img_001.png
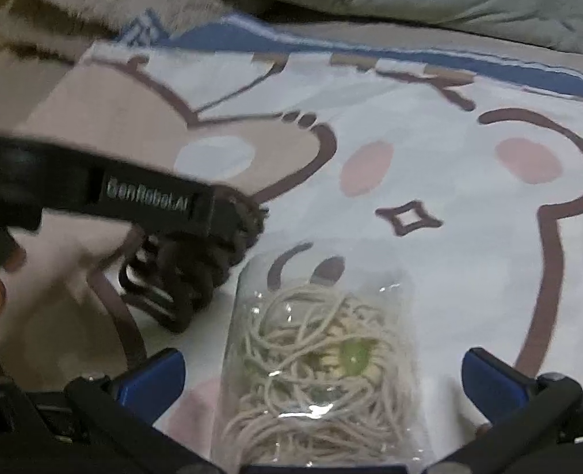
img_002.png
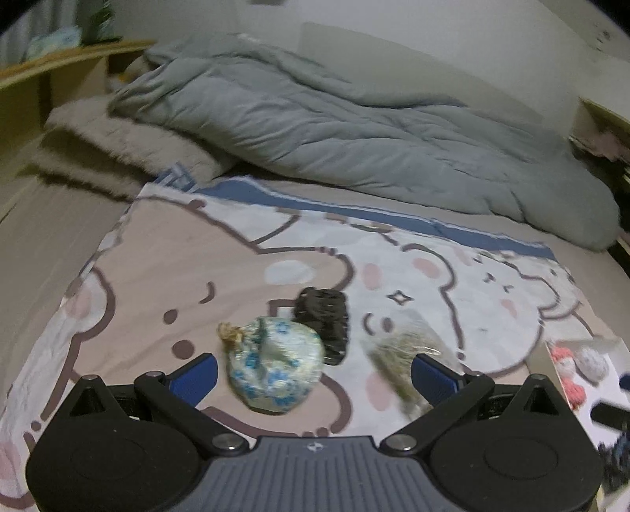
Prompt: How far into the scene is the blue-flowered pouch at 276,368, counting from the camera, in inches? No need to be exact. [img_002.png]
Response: 10 inches from the camera.

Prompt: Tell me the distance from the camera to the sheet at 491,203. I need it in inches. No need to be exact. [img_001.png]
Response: Estimated at 9 inches.

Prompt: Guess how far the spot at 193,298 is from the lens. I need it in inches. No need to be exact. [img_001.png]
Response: About 8 inches from the camera.

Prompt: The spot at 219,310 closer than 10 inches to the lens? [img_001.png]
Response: Yes.

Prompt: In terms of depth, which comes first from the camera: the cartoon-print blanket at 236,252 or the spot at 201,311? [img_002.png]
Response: The closer one is the spot at 201,311.

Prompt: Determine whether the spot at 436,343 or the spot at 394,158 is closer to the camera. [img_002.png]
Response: Closer: the spot at 436,343

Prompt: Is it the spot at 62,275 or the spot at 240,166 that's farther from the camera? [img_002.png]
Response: The spot at 240,166 is further away.

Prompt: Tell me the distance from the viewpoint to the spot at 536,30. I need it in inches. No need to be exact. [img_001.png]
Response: Estimated at 15 inches.

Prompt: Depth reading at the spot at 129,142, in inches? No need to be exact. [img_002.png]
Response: About 17 inches from the camera.

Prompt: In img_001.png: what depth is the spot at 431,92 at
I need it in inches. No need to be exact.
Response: I'd estimate 12 inches.

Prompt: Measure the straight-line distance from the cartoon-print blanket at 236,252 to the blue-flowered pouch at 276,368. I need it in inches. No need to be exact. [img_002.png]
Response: About 8 inches.

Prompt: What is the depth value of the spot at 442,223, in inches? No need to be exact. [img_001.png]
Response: Approximately 9 inches.

